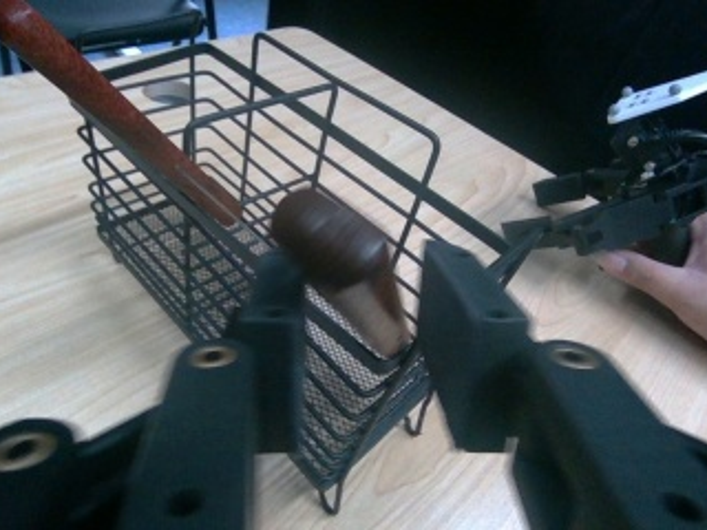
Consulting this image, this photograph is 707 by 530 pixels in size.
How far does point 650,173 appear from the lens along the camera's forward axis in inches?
13.03

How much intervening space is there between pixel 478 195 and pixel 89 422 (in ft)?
1.177

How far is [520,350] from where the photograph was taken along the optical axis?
8.0 centimetres

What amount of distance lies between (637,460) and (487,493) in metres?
0.218

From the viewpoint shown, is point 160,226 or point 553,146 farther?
point 553,146

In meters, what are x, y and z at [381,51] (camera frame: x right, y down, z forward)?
(0.082, -0.657, 1.484)

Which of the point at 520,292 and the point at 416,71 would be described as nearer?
the point at 520,292

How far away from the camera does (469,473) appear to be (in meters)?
0.254

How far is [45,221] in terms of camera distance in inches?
12.15

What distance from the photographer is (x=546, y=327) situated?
34.2 centimetres

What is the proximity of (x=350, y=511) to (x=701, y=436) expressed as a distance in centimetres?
22.8

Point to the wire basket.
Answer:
(294, 166)

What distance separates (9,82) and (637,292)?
1.854ft

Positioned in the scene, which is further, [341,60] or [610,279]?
[341,60]

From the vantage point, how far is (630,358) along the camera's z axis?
0.339m

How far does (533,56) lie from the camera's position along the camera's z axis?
1.201 metres

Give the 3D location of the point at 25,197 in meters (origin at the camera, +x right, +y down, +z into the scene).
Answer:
(-0.230, -0.047, 0.319)

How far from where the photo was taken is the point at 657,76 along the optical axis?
105.5 cm
